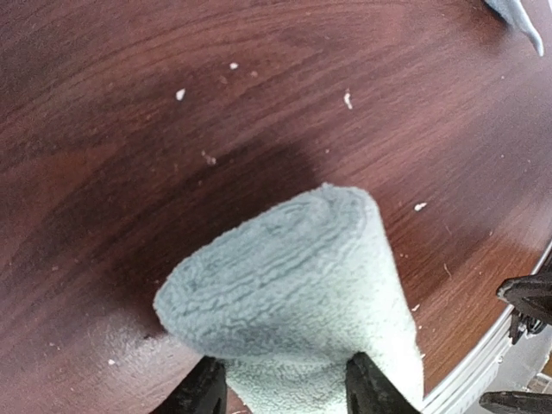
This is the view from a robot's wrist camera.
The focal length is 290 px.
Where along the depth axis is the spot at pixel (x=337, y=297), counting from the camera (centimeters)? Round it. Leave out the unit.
8
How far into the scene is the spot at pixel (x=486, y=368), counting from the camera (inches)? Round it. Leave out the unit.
10
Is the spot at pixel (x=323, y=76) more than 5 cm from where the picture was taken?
Yes
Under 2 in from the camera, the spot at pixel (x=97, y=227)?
No
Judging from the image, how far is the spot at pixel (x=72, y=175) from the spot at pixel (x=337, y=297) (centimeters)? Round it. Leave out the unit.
9
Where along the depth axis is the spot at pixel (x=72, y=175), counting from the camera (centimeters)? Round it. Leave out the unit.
8
